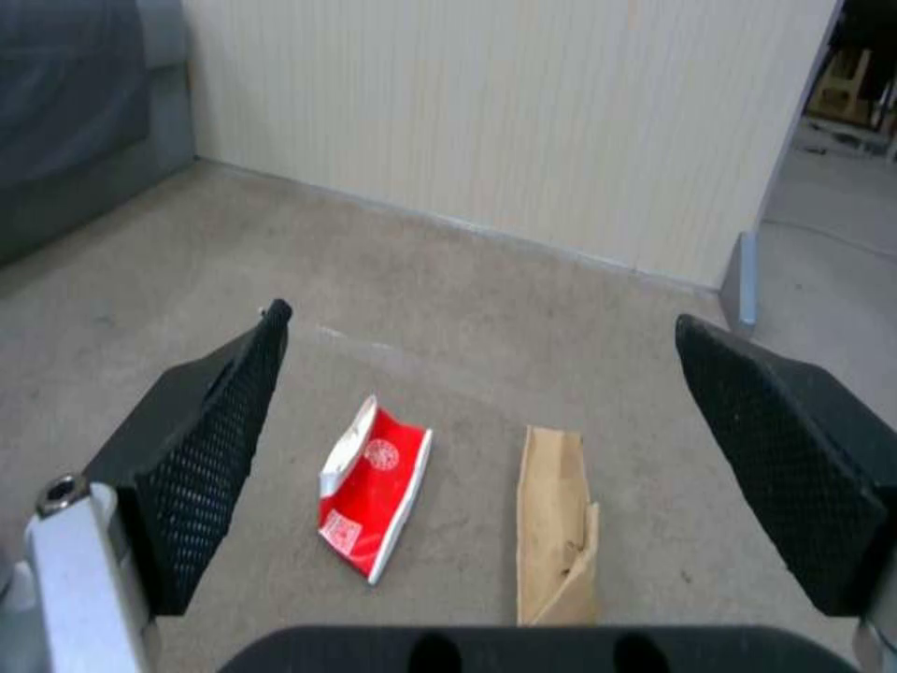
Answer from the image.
- Okay, and how long is the carton at (373, 486)?
[1] 15.0 centimeters
[2] 28.2 centimeters
- [1]
- How much jaw opening does the carton at (373, 486) require?
[1] 22.9 centimeters
[2] 9.9 centimeters
[3] 6.5 centimeters
[4] 15.1 centimeters
- [2]
